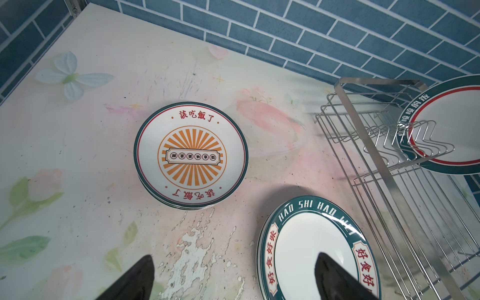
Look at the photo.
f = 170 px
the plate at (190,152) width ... 17.9 centimetres
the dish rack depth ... 40.7 centimetres
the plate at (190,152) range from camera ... 28.5 centimetres
